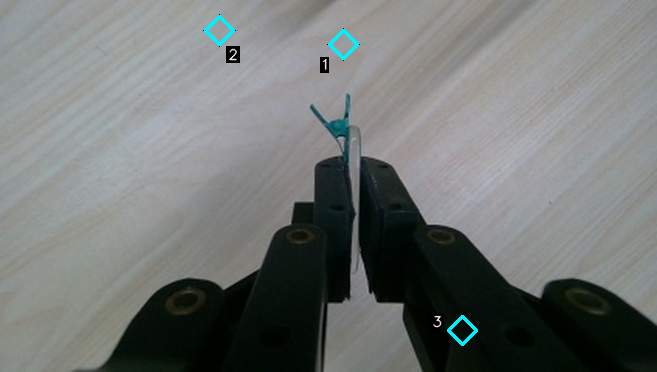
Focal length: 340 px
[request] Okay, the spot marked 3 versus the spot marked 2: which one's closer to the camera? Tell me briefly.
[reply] Going with the spot marked 3.
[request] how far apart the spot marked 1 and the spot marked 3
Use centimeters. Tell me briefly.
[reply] I get 16.1 centimetres.
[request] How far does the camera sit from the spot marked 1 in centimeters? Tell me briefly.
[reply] It's 18.0 centimetres away.
